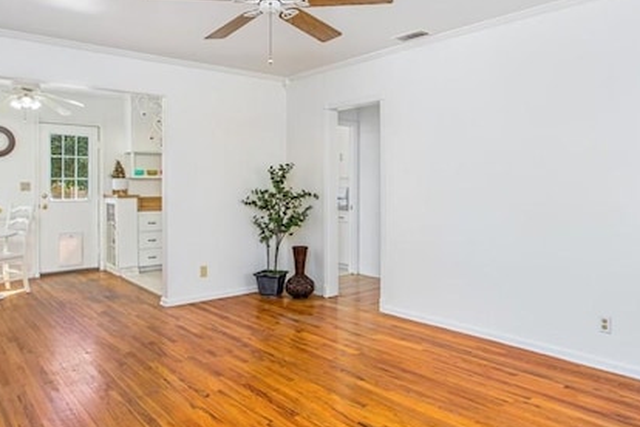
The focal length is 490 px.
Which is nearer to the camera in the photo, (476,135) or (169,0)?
(169,0)

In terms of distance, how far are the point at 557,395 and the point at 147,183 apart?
607 centimetres

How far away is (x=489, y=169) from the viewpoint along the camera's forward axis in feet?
12.5

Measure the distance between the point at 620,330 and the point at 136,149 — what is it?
6.13 meters

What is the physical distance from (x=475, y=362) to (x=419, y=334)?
0.69 m

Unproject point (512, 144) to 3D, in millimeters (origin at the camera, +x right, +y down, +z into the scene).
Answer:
(1480, -532, 3658)

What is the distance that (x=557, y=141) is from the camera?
340 cm

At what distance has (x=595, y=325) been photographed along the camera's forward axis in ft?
10.7

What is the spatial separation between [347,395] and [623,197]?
85.6 inches

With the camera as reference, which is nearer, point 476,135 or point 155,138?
point 476,135

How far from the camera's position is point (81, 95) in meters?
6.78

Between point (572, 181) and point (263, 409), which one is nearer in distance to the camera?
point (263, 409)

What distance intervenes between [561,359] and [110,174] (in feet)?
20.4

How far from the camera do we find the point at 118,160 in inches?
280

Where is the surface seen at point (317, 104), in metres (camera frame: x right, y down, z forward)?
(-0.02, -1.23, 5.39)

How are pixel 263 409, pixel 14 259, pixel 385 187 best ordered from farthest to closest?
pixel 14 259, pixel 385 187, pixel 263 409

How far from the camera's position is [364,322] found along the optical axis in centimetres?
441

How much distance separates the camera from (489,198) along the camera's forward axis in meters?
3.83

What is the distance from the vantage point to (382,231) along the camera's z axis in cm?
474

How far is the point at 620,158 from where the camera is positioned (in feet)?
10.1

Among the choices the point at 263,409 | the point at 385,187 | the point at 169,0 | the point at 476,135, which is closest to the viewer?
the point at 263,409

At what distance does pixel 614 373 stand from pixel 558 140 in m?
1.60

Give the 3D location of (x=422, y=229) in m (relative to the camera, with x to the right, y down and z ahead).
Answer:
(0.94, 0.14, 4.37)
